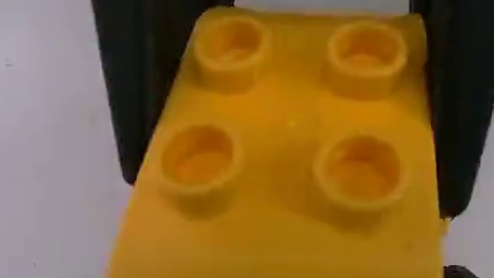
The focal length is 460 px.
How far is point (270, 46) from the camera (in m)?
0.062
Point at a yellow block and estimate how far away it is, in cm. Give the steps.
Pixel: (277, 265)
Endpoints: (130, 206), (437, 208)
Apparent size = √((437 − 130)² + (208 − 206)²) = 307 px
True size ≈ 3.4 cm
Depth = focal length × true size ÷ apparent size = 460 × 3.4 ÷ 307 = 5.1 cm
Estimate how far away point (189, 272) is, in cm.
4.7
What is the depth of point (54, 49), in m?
0.141
